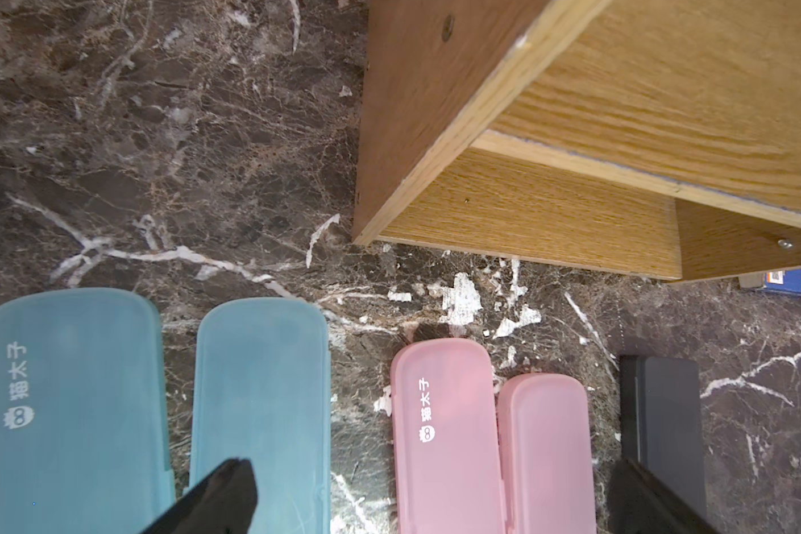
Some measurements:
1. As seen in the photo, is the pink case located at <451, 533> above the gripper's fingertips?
no
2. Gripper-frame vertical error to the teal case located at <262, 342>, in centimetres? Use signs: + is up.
-5.6
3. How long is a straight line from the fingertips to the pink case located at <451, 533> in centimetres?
19.6
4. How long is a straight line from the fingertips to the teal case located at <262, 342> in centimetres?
17.0
